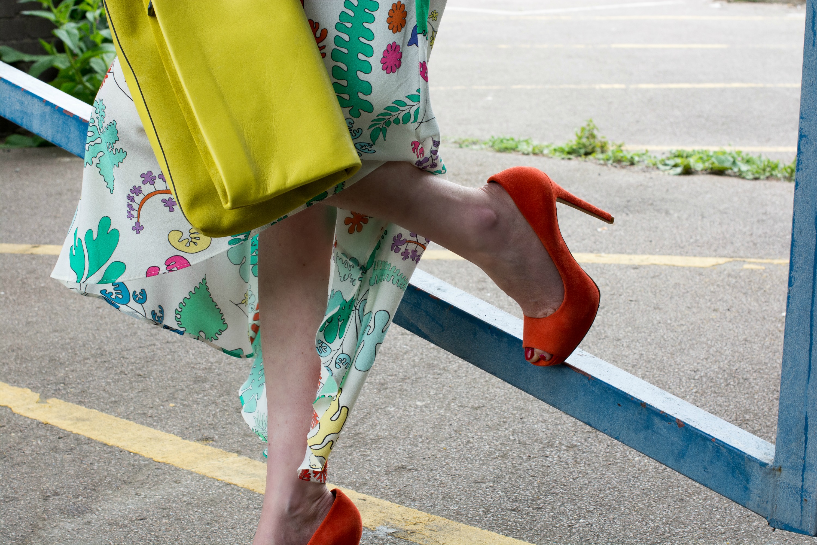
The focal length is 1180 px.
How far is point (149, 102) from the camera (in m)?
1.025
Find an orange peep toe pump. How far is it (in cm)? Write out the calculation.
Pixel: (571, 273)
Edge pixels: (535, 168), (571, 353)
Apparent span = sqrt((571 - 535)^2 + (353 - 168)^2) = 188 px
Real span ≈ 19.0 cm
Distance = focal length * real span / apparent span = 1180 * 19.0 / 188 = 119.3 cm
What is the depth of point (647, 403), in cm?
117.8
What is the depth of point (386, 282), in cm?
118.9
